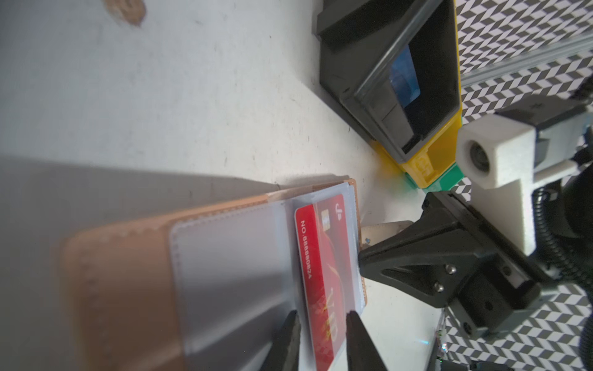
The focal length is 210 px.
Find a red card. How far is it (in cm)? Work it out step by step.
Location: (320, 219)
Edge pixels: (318, 202), (337, 351)
Span in pixels = √((337 - 318)² + (351 - 202)²) = 150 px
Physical span ≈ 8.8 cm
Depth = focal length · physical span / span in pixels = 210 · 8.8 / 150 = 12.3 cm
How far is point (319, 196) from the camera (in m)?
0.123
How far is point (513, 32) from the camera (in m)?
0.564
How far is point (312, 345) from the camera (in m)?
0.123
